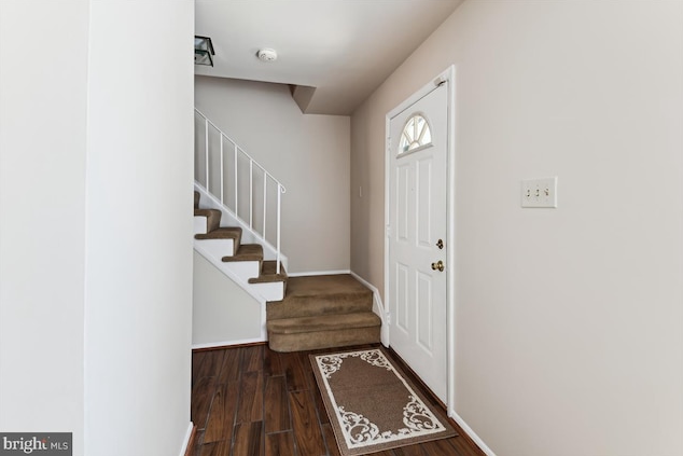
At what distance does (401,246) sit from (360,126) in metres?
1.66

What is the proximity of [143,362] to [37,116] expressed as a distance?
2.54 ft

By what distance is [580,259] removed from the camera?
1066mm

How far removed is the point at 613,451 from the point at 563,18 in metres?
1.48

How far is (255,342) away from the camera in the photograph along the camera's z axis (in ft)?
9.11

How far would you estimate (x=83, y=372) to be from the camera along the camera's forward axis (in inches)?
25.7

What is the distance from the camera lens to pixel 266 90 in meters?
3.65

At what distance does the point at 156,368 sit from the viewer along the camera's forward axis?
112 cm

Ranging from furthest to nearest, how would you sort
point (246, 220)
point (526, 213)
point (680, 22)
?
point (246, 220) → point (526, 213) → point (680, 22)

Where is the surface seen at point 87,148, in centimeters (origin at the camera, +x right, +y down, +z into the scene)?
(-55, -17, 66)

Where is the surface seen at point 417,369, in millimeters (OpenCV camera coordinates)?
(552, 1022, 2208)

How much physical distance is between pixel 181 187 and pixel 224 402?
1.37 metres

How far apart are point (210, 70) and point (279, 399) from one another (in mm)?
2541

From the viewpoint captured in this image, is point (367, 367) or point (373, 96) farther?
point (373, 96)

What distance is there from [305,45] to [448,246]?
1.68m

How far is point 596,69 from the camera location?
1003 mm

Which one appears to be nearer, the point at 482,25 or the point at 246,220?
the point at 482,25

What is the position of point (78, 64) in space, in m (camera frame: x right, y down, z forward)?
(-0.55, -0.34, 0.63)

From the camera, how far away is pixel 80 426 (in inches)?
25.8

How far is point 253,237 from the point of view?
3526 mm

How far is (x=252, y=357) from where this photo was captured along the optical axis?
253cm

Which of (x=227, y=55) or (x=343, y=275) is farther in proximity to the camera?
(x=343, y=275)

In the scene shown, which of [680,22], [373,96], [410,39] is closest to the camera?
[680,22]
